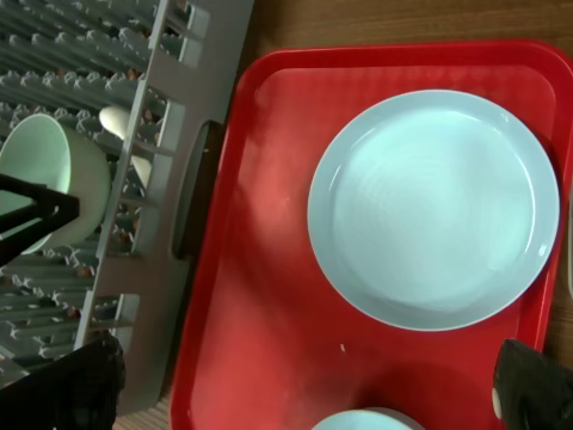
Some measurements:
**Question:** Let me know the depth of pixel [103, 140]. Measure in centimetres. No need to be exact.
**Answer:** approx. 47 cm

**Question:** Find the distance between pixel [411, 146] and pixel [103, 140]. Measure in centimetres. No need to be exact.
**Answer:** approx. 36 cm

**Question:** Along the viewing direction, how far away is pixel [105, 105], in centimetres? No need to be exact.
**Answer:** approx. 48 cm

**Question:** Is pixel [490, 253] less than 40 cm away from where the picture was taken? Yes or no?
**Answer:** yes

